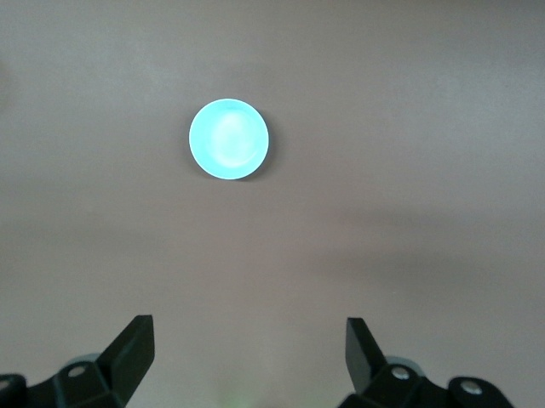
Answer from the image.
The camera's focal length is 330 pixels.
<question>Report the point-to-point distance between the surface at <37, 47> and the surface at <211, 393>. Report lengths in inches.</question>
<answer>It's about 26.8 inches.</answer>
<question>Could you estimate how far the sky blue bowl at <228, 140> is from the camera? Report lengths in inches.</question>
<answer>I'd estimate 21.1 inches.</answer>
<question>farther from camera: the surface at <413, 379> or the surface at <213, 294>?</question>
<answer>The surface at <213, 294>, it's more distant.</answer>
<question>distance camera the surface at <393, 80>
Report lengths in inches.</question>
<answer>Somewhere near 20.3 inches.</answer>
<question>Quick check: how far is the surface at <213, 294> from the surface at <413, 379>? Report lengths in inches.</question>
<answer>~20.9 inches</answer>
